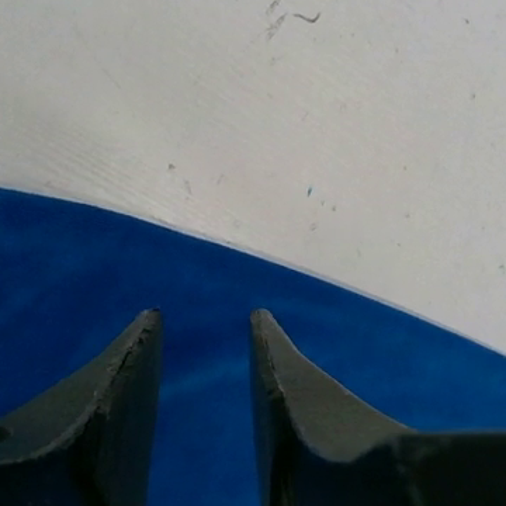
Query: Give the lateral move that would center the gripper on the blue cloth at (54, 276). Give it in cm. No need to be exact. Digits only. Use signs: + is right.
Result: -7
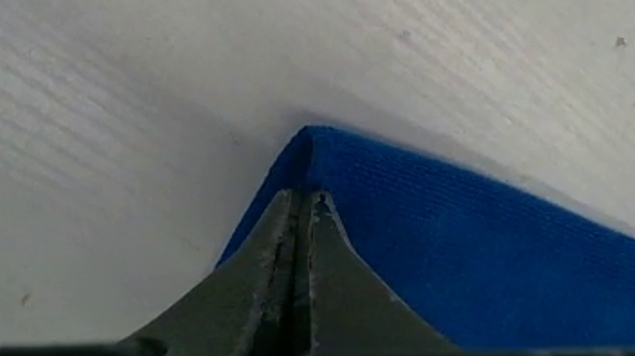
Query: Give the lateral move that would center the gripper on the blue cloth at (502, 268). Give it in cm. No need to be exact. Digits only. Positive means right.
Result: 5
